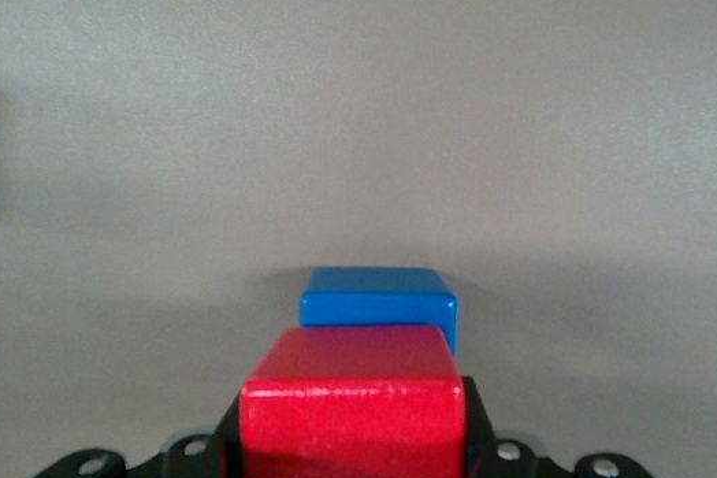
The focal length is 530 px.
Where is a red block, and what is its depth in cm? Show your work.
Position in the image: (353, 411)
Edges: (241, 432), (464, 432)
Size in the image = 464 - 241 = 223 px
True size ≈ 5.0 cm
Distance = focal length · true size / size in the image = 530 · 5.0 / 223 = 11.9 cm
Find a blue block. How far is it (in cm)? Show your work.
Position in the image: (341, 295)
Edges: (306, 287), (456, 313)
Size in the image = √((456 - 306)² + (313 - 287)²) = 152 px
True size ≈ 4.8 cm
Distance = focal length · true size / size in the image = 530 · 4.8 / 152 = 16.7 cm
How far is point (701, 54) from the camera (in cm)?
21.3
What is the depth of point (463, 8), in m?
0.205
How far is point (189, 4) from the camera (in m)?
0.197
